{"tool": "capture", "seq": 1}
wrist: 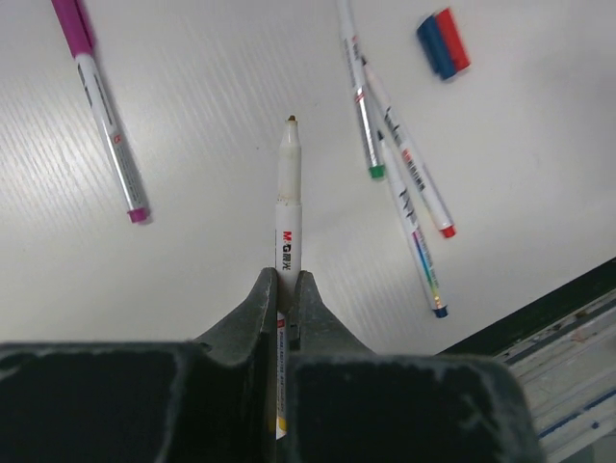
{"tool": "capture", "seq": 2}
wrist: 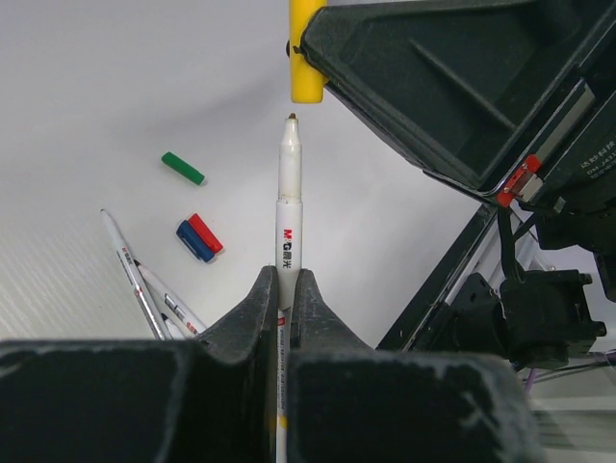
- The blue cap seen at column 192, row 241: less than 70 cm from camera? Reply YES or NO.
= YES.
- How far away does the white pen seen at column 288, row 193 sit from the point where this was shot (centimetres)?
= 13.5
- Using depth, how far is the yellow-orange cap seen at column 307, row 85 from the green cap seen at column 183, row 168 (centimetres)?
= 26.6
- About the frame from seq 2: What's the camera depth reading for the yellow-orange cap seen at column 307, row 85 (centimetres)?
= 12.0
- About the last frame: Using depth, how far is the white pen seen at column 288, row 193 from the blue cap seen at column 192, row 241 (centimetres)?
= 22.1
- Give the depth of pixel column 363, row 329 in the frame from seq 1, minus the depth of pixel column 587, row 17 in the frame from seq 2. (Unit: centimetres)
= 13.5
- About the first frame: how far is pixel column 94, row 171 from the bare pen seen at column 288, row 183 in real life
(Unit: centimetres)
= 15.2
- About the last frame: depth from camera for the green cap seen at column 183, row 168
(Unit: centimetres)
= 35.8
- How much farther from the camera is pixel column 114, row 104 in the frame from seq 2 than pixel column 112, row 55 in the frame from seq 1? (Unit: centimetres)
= 13.3
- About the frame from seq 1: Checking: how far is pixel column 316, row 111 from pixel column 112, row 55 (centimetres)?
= 12.7
